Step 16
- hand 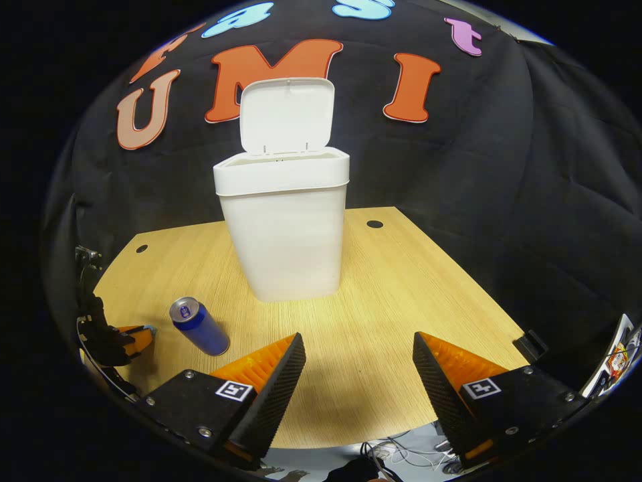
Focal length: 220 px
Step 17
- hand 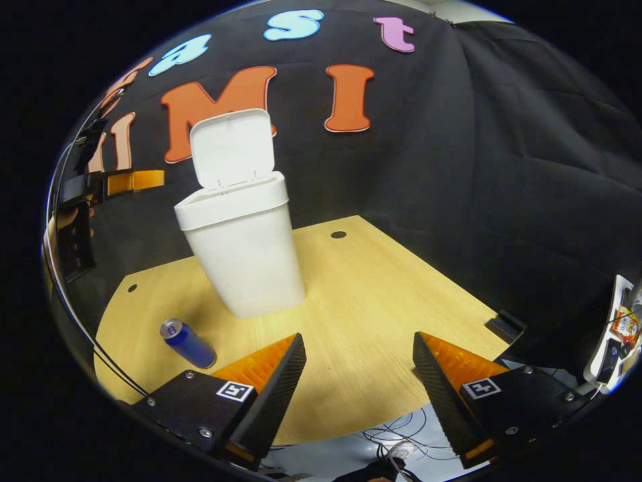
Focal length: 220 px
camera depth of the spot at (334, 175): 69.9 cm
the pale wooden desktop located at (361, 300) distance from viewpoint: 41.7 cm
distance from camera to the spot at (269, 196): 30.9 cm
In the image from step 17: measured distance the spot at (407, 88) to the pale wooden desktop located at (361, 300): 79.2 cm
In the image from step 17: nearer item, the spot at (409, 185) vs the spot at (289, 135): the spot at (289, 135)
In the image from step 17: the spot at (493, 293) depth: 60.1 cm
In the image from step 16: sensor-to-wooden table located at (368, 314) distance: 35.2 cm
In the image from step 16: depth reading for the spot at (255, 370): 9.4 cm
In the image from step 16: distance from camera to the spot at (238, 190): 25.0 cm
